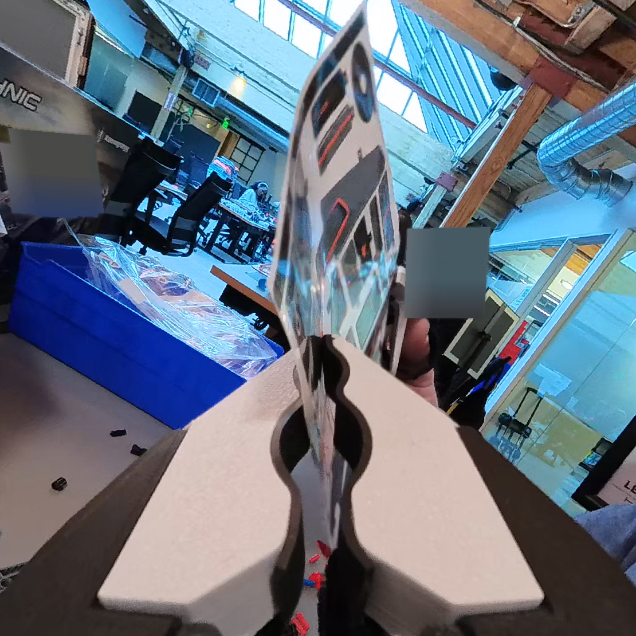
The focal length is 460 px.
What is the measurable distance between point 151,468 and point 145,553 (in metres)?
0.019

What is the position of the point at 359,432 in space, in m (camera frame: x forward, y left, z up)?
(0.095, -0.009, -0.025)

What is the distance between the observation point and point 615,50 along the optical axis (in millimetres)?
3880

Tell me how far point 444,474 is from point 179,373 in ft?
1.502

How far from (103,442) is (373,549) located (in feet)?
1.426

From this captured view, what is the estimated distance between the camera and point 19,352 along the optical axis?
1.641ft

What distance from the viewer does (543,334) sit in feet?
13.873

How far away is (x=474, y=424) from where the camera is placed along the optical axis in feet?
7.266

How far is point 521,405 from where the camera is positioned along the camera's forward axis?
4210 mm

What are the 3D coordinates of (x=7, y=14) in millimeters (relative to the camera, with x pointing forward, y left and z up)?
(713, 425, 402)

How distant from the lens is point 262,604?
6.5 cm

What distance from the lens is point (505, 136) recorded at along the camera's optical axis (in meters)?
4.049

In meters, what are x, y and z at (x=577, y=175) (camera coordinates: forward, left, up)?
(4.507, -2.409, 1.250)

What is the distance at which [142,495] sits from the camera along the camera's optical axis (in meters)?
0.076

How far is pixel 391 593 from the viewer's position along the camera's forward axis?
0.203 feet
